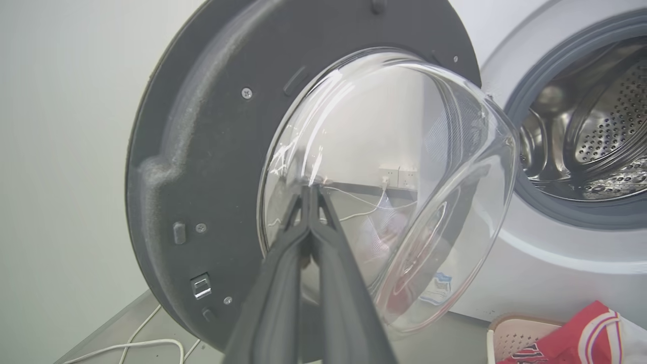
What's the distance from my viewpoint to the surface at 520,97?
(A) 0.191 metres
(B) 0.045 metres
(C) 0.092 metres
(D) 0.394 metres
D
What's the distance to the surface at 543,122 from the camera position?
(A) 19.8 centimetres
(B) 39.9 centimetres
B
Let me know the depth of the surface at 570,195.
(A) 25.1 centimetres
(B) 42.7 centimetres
B
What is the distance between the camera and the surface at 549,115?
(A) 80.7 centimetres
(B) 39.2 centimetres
B
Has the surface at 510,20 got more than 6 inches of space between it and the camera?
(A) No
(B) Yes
B
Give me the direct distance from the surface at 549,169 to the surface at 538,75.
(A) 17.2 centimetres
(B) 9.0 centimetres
A
